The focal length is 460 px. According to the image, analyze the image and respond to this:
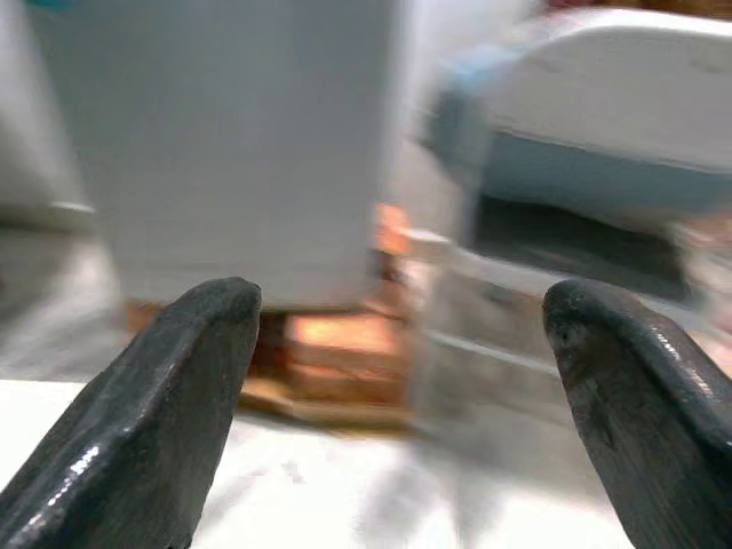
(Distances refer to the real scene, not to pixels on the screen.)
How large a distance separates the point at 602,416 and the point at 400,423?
2.733 ft

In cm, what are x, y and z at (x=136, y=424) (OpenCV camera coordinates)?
(-2.9, 1.9, 5.7)

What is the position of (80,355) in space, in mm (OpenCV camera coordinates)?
(-584, 177, 939)

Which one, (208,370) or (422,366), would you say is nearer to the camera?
(208,370)

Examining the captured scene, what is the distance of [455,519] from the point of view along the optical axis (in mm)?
766

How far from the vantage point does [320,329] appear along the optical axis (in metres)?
0.820

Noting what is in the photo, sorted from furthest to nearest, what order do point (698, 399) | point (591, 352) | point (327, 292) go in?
point (327, 292), point (591, 352), point (698, 399)

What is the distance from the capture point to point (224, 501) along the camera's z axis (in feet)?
2.481

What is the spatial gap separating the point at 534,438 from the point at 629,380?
0.911 meters

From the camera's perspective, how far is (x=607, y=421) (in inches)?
3.05

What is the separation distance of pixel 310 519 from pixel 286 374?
0.284m

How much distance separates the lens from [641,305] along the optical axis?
0.257ft

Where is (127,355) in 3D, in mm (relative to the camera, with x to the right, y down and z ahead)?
(-34, 12, 66)

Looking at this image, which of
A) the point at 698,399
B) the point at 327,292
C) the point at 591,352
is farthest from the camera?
the point at 327,292

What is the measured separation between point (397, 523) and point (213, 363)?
793mm

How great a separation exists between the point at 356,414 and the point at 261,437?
0.179m

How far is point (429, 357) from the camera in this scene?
85.5cm

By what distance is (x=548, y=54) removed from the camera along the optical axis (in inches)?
19.50

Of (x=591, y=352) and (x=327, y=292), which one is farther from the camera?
(x=327, y=292)

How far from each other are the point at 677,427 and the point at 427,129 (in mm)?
695

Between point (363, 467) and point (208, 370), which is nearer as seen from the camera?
point (208, 370)

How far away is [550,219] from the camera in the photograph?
78.6 centimetres

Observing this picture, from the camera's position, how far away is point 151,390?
0.061 metres
